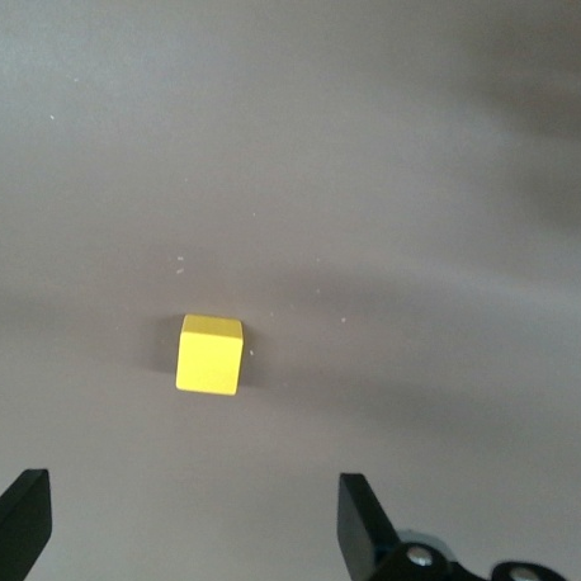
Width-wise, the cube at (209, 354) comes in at 5 cm.
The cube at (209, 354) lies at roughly 39 cm from the camera.
